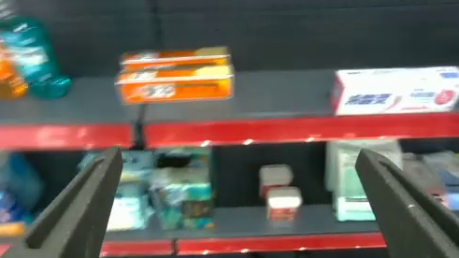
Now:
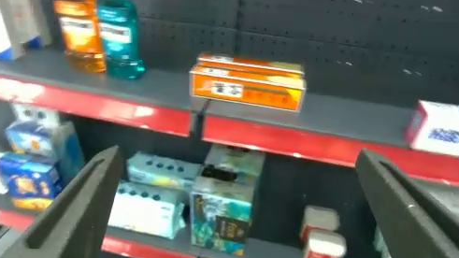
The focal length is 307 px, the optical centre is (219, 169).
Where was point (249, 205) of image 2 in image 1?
[207, 185]
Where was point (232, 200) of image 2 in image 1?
[190, 185]
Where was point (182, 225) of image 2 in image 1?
[151, 213]
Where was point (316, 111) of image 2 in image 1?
[247, 93]
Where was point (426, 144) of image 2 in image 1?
[347, 110]
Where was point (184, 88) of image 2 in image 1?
[115, 98]
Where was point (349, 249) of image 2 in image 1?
[304, 197]
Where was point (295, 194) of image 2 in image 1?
[249, 156]
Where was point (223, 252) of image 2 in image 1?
[195, 229]
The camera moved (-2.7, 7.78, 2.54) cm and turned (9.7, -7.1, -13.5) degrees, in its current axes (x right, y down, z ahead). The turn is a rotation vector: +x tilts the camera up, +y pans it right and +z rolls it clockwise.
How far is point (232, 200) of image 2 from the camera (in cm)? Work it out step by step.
Same point in image 1: (190, 185)
Lens distortion: small
With the camera's turn undone = (190, 185) rotated by (-9.7, 7.1, 13.5) degrees = (218, 235)
Shift in y = 235 - 200 = 35 px
Pixels from centre = 235 - 169 = 66 px
Depth = (focal length · move down - pixels from centre · move ahead) / shift = (307 · 7.78 - 66 · 2.54) / 35 = (2388.46 - 167.64) / 35 = 2220.82 / 35 = 63.5 cm
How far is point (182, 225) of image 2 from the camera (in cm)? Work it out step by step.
Same point in image 1: (151, 213)
Lens distortion: small
With the camera's turn undone = (151, 213) rotated by (-9.7, 7.1, 13.5) degrees = (174, 253)
Shift in y = 253 - 225 = 28 px
Pixels from centre = 253 - 169 = 84 px
Depth = (focal length · move down - pixels from centre · move ahead) / shift = (307 · 7.78 - 84 · 2.54) / 28 = (2388.46 - 213.36) / 28 = 2175.1 / 28 = 77.7 cm
